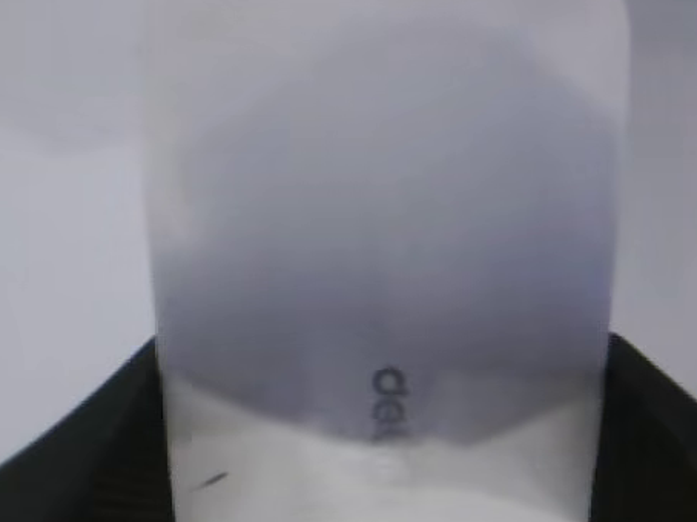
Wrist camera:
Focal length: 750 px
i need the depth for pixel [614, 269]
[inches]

10.5 inches

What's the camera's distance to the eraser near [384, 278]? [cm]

9.9 centimeters

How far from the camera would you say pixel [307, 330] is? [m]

0.102 meters

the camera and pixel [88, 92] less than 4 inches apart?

no

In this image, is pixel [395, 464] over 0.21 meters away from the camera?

no

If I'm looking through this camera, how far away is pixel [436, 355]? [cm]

10.2 centimeters

